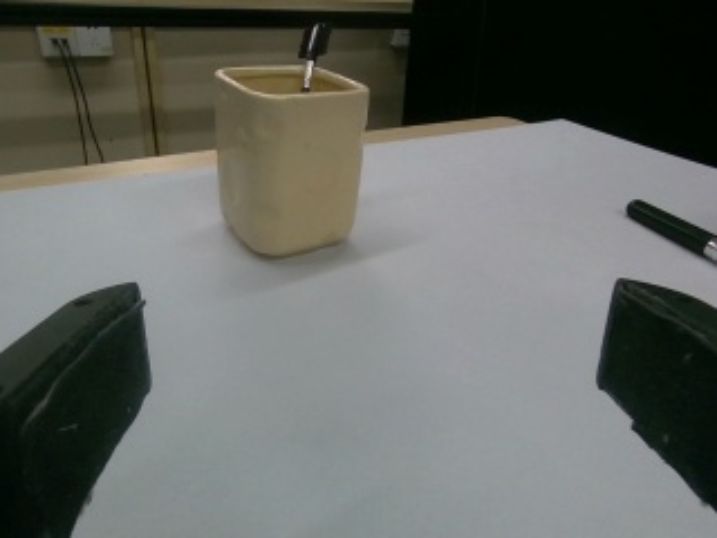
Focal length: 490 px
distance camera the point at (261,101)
0.266 metres
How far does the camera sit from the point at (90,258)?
0.305 metres
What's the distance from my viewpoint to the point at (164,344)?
0.247 metres
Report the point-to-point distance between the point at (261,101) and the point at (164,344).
0.141 metres
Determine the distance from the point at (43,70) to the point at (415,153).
1.131 metres
